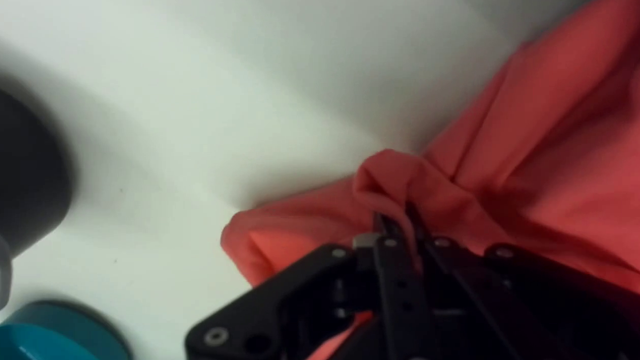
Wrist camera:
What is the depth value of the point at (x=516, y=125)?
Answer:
Roughly 16.0cm
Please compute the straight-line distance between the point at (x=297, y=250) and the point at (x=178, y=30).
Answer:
Roughly 12.9cm
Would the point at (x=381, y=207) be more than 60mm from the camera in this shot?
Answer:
Yep
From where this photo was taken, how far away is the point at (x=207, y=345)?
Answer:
Roughly 8.3cm
